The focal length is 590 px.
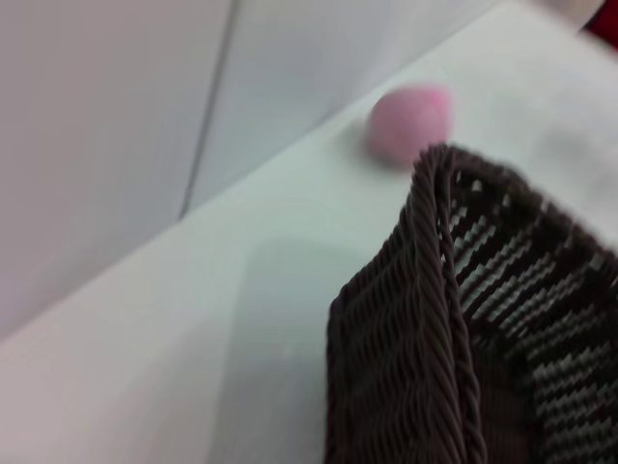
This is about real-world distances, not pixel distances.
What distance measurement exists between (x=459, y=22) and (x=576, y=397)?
1.415 feet

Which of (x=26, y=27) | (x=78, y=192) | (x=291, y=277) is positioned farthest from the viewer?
(x=291, y=277)

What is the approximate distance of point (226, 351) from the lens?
332mm

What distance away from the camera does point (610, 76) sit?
709mm

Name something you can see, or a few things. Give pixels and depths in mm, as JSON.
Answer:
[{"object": "peach", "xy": [410, 120], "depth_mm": 447}]

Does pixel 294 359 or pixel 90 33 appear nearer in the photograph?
pixel 90 33

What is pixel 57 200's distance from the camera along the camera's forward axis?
10.42 inches

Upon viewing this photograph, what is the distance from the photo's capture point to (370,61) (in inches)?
18.93

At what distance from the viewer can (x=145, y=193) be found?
323mm

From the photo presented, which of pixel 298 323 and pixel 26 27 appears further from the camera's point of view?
pixel 298 323

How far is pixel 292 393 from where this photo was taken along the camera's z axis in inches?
12.88

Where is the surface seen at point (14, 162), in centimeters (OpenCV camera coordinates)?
(-11.1, -2.8, 22.8)

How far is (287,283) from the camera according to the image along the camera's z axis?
0.374 m

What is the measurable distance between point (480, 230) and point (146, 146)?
190mm

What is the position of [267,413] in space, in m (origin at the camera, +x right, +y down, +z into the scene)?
(-0.019, 0.096, 0.316)

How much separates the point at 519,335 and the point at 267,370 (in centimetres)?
16.2

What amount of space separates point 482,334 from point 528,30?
0.487 m

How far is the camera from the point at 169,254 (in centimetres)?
36.0
